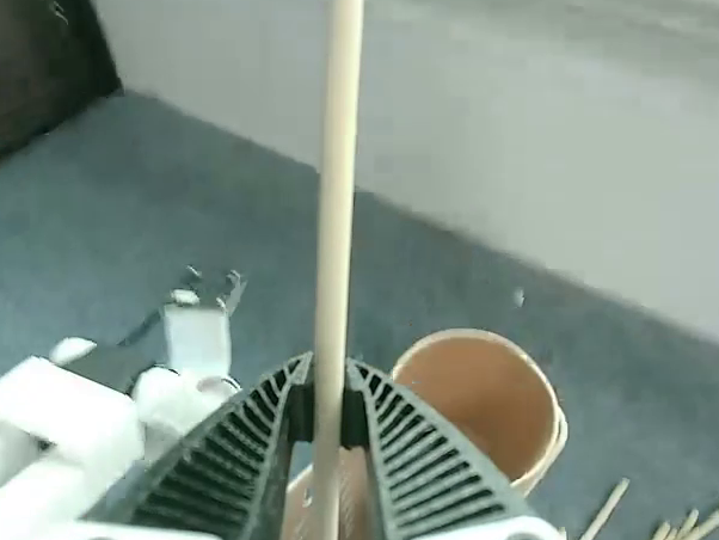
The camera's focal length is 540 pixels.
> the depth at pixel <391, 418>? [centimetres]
10.4 cm.
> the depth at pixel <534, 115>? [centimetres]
43.6 cm.
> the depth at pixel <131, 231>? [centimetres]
61.2 cm.
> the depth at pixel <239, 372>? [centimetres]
47.7 cm.
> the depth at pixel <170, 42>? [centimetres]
64.5 cm.
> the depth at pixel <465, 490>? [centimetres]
8.5 cm.
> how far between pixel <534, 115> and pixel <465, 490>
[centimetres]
40.5 cm.
